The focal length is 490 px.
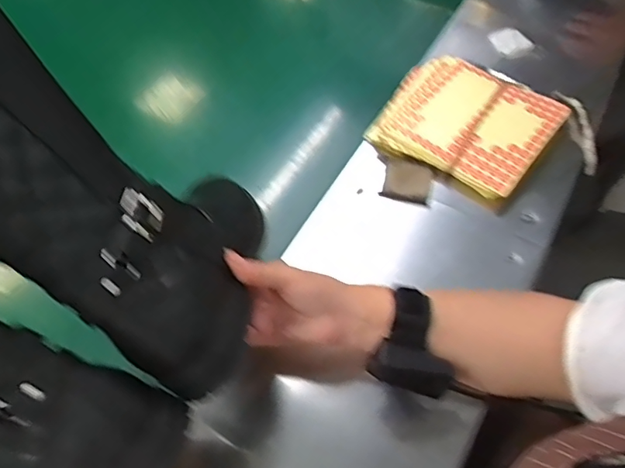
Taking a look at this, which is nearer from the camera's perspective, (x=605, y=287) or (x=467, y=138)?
(x=605, y=287)

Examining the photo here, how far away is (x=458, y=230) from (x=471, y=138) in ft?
0.393

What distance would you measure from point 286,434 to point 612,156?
1.067m

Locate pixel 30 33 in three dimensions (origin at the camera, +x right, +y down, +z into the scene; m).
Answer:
(-0.688, -0.490, 1.188)

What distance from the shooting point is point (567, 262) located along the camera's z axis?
1.504 metres

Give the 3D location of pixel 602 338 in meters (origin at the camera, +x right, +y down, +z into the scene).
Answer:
(0.224, 0.081, 0.376)

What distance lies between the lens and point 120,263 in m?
0.307

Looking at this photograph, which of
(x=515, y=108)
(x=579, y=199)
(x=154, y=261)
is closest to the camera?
(x=154, y=261)

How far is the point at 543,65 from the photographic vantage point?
934 millimetres

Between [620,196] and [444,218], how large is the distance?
3.245ft

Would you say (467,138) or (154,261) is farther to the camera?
(467,138)

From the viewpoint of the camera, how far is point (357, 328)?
42.4 centimetres

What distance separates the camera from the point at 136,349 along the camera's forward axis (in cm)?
32.1

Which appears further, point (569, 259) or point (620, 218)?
point (569, 259)

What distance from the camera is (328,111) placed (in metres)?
2.598

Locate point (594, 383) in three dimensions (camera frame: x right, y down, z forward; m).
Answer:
(0.225, 0.119, 0.388)

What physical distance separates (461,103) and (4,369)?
548 mm

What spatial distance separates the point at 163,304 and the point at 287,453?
0.267m

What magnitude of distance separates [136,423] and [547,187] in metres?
0.508

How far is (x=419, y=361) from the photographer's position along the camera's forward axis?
0.395 metres

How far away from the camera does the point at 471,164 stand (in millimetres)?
569

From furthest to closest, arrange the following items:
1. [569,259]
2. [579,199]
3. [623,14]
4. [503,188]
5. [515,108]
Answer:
[569,259] > [579,199] > [623,14] > [515,108] > [503,188]

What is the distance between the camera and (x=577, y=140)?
2.062ft
